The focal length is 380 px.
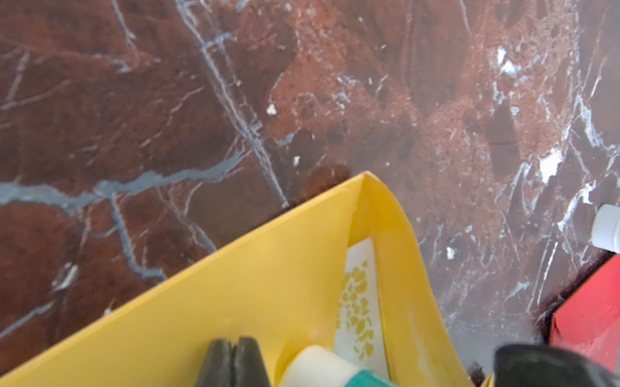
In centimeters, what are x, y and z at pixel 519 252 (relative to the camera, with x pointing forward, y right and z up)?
(20.3, 9.3, -2.3)

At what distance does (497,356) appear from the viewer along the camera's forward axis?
0.298 ft

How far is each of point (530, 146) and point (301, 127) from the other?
128 mm

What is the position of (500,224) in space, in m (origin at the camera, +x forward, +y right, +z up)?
(0.185, 0.078, -0.011)

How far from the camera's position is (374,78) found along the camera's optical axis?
0.380 ft

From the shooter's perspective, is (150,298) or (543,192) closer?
(150,298)

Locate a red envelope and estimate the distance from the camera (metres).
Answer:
(589,310), 0.260 metres

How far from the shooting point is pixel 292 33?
0.093m

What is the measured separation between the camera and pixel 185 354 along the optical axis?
93mm

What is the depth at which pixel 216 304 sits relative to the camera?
9.6 cm

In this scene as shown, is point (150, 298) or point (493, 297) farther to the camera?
point (493, 297)

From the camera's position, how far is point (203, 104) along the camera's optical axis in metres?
0.082

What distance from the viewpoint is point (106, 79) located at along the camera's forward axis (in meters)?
0.067

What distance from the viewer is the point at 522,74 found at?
0.170m

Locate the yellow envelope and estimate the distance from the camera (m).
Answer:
(163, 334), 0.088 m

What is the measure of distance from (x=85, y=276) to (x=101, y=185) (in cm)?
1.8

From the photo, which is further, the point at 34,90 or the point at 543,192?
the point at 543,192

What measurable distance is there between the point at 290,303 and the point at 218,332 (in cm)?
2.3

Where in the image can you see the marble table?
(44, 42)

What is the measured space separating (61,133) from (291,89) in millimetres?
55
